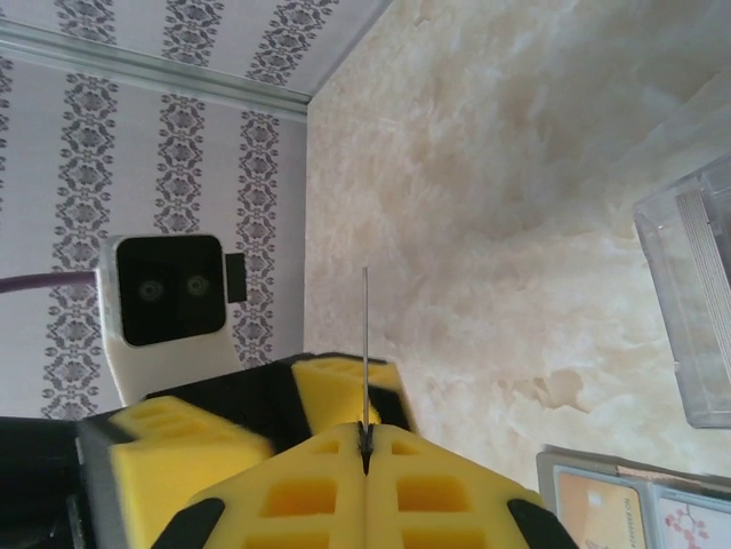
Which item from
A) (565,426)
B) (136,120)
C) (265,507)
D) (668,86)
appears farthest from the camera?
(136,120)

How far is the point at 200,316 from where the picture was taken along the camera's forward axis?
18.8cm

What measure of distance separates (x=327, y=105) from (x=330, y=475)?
2.345 ft

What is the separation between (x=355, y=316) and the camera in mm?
583

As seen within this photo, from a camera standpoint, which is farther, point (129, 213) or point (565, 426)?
point (129, 213)

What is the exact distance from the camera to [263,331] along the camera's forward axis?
2.584 feet

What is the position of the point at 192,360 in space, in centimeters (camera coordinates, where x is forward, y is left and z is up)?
(19.0, 7.3, -3.4)

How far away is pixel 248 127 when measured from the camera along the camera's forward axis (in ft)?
2.649

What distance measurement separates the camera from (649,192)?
252 millimetres

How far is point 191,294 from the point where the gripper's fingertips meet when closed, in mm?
121

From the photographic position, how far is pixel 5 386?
61.7 cm

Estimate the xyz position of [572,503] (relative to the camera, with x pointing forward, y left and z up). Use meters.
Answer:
(0.279, -0.130, -0.140)

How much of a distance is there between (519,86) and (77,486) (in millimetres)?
374

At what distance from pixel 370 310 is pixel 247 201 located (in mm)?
373

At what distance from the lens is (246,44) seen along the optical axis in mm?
679

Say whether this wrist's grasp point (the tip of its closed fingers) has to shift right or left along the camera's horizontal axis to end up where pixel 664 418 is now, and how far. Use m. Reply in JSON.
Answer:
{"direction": "right", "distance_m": 0.160}

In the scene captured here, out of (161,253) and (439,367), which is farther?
(439,367)

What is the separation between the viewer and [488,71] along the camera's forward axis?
0.377m

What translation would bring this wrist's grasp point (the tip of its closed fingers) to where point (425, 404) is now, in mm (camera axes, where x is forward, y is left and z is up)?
(342, -57, -86)

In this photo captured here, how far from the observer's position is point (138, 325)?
0.571ft

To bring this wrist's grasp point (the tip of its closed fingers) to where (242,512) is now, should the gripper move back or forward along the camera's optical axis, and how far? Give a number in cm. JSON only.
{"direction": "back", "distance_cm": 3.4}

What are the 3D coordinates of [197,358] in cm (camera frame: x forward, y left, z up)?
(19.1, 7.2, -3.4)

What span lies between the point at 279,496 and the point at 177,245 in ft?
0.449

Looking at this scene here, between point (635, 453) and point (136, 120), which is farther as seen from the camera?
point (136, 120)

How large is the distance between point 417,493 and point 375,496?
1.0 cm

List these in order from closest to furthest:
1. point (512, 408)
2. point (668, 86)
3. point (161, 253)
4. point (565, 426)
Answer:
point (161, 253), point (668, 86), point (565, 426), point (512, 408)

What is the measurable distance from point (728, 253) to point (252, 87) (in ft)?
2.545
